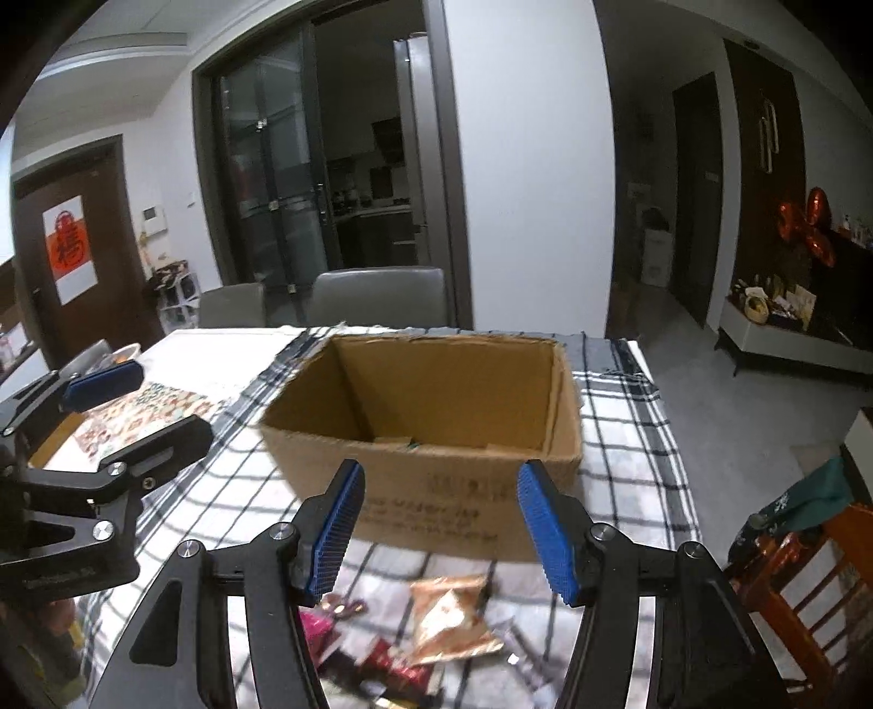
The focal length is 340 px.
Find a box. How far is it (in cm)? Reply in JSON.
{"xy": [441, 419], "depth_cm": 36.9}
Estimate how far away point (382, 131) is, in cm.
283.0
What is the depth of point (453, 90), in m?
0.939
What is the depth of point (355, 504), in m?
0.096
